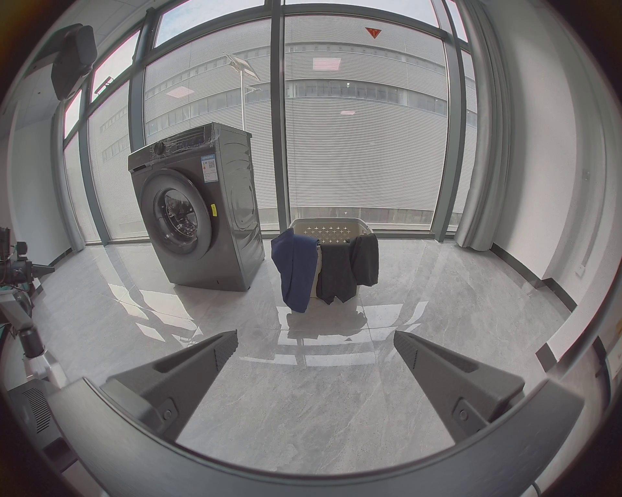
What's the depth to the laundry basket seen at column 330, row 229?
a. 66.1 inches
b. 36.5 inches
b.
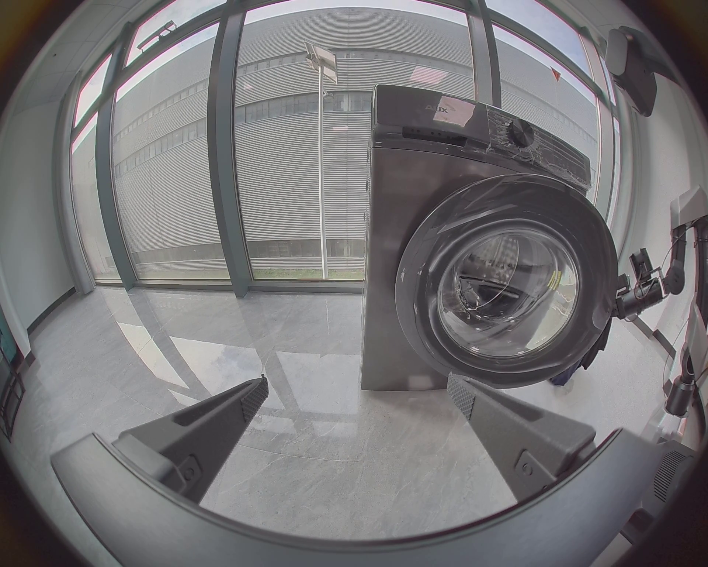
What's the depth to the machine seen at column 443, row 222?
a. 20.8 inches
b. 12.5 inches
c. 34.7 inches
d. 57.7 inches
b.
